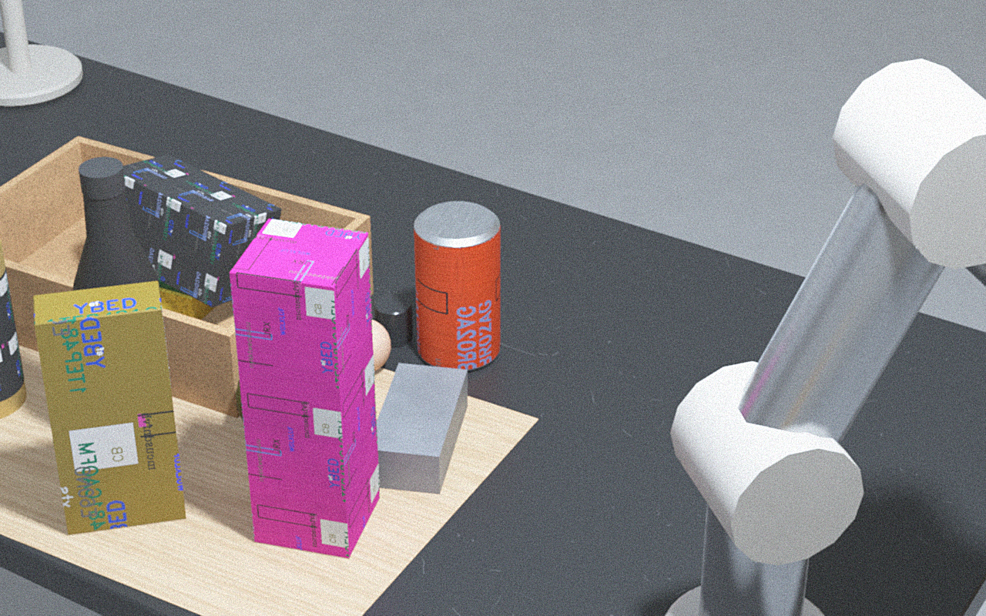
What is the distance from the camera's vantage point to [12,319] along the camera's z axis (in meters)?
1.42

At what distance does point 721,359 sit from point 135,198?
48.5 cm

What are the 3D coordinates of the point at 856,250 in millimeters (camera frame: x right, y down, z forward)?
(199, -31, 1040)

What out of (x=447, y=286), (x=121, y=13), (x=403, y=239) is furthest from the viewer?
(x=121, y=13)

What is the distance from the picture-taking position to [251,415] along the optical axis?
4.125 ft

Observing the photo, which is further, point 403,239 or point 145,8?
point 145,8

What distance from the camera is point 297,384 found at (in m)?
1.23

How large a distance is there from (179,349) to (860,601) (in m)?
0.54

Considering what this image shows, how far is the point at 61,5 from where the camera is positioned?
3592 mm

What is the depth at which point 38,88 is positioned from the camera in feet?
6.18

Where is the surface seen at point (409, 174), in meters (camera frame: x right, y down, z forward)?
(-0.078, -0.124, 1.764)

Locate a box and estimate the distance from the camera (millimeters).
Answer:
[307,385], 1231 millimeters

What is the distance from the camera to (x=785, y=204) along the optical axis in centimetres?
294.8

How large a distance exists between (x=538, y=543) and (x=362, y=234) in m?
0.26

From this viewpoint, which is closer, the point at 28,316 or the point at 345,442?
the point at 345,442

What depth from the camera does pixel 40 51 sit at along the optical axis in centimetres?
195.6

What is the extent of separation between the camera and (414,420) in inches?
54.39

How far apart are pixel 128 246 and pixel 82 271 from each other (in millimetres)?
37
